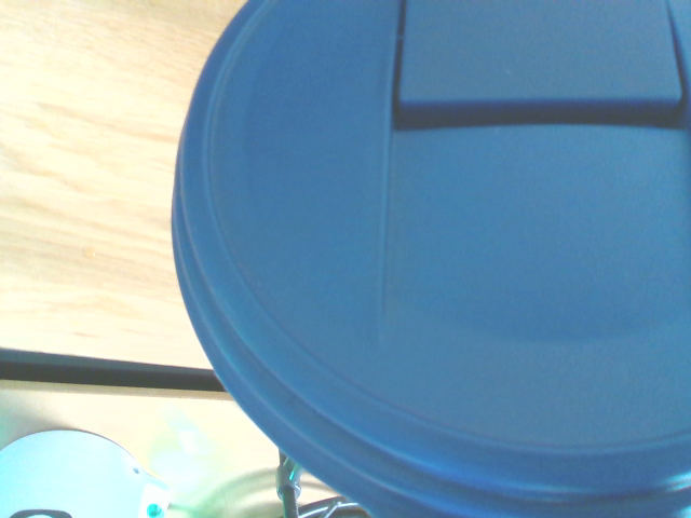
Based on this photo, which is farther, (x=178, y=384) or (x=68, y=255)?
(x=178, y=384)

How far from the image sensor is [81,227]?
36.8 cm

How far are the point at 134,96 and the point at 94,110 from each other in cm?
2.2

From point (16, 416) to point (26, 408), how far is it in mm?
11

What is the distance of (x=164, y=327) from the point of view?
400mm

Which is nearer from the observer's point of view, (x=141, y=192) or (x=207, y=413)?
(x=141, y=192)

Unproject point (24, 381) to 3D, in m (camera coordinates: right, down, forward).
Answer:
(-0.261, 0.104, 0.535)

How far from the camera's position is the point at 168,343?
1.329ft

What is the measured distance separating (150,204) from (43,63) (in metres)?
0.088

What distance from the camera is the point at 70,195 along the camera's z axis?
0.361 m

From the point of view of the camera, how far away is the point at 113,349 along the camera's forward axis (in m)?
0.401

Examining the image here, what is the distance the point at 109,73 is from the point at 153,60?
0.023 metres

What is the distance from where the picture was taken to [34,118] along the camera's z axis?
13.46 inches

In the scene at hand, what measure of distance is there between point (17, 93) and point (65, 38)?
0.038m

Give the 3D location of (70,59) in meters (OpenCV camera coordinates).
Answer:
(-0.139, -0.097, 0.333)

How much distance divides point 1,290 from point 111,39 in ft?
0.518

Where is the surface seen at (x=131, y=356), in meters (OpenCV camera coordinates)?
(-0.133, 0.064, 0.405)

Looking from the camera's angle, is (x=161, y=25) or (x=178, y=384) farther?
(x=178, y=384)

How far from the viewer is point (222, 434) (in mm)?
576

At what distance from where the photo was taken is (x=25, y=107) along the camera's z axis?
1.114 ft

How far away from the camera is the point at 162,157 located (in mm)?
358
